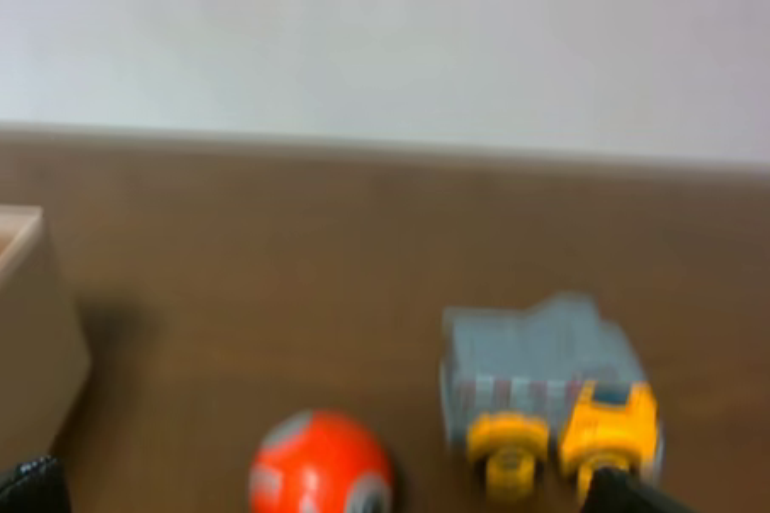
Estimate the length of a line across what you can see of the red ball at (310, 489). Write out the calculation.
Actual size ≈ 5.5 cm
Opposite edges: (250, 489), (391, 489)
Apparent size = 391 - 250 = 141 px
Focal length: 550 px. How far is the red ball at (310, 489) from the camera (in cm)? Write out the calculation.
Depth = focal length × actual size / apparent size = 550 × 5.5 / 141 = 21.5 cm
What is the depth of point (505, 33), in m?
0.498
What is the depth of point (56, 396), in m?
0.283
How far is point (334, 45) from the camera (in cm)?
51.7
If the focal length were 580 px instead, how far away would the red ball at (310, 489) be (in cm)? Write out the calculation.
Depth = focal length × actual size / apparent size = 580 × 5.5 / 141 = 22.6 cm
